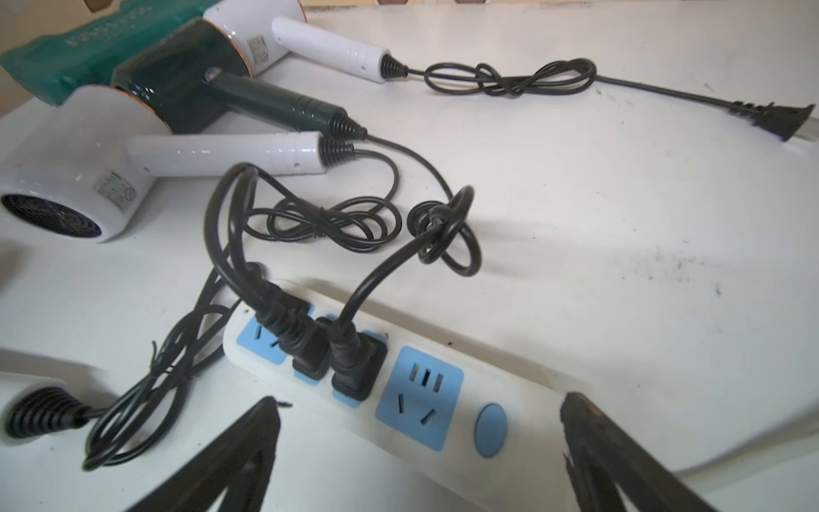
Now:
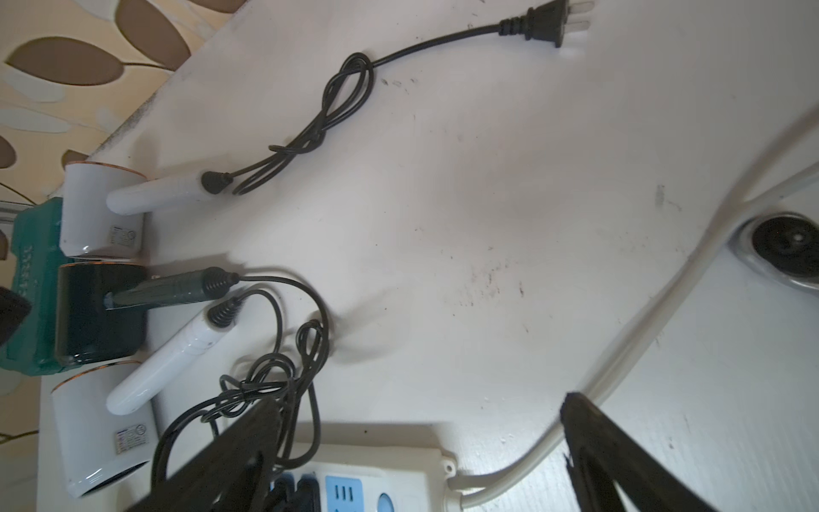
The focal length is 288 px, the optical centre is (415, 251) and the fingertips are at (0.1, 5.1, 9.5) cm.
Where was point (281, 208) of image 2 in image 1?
[444, 117]
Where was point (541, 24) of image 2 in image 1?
[779, 117]
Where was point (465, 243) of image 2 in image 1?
[655, 226]
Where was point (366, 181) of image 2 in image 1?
[552, 139]
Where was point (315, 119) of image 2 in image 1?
[525, 77]
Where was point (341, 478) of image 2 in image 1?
[431, 359]
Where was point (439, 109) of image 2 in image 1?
[651, 128]
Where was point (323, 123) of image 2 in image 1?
[528, 84]
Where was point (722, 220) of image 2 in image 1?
out of view
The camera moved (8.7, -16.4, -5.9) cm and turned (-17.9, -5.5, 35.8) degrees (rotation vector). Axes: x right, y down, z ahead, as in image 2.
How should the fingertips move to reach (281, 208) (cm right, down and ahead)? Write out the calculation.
Match in image 1: (444, 117)
Lens distortion: small
Without the rotation = (444, 117) rotated by (17.9, 5.5, -35.8) degrees = (345, -8)
Shift in y = -8 - 208 = -216 px
Pixels from centre = -8 - 251 = -259 px
Depth = (focal length * move down - pixels from centre * move ahead) / shift = (288 * (-16.4) - (-259) * (-5.9)) / (-216) = (-4723.2 - 1528.1) / (-216) = -6251.3 / (-216) = 28.9 cm
Right of the camera: about -13.5 cm
Down from the camera: about -4.0 cm
Offset = (right, down, depth) - fingertips = (-13.5, -4.0, 28.9) - (0.1, 5.1, 9.5) = (-13.6, -9.1, 19.4) cm
If I closed now, would that point be between the fingertips? no
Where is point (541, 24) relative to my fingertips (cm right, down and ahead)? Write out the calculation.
Match in image 1: (779, 117)
Lens distortion: small
Without the rotation = (779, 117) rotated by (17.9, 5.5, -35.8) degrees = (772, -413)
Shift in y = -413 - 24 = -437 px
Pixels from centre = -413 - 251 = -664 px
Depth = (focal length * move down - pixels from centre * move ahead) / shift = (288 * (-16.4) - (-664) * (-5.9)) / (-437) = (-4723.2 - 3917.6) / (-437) = -8640.8 / (-437) = 19.8 cm
Right of the camera: about 8.7 cm
Down from the camera: about -14.6 cm
Offset = (right, down, depth) - fingertips = (8.7, -14.6, 19.8) - (0.1, 5.1, 9.5) = (8.6, -19.7, 10.3) cm
If I closed now, would that point be between the fingertips? no
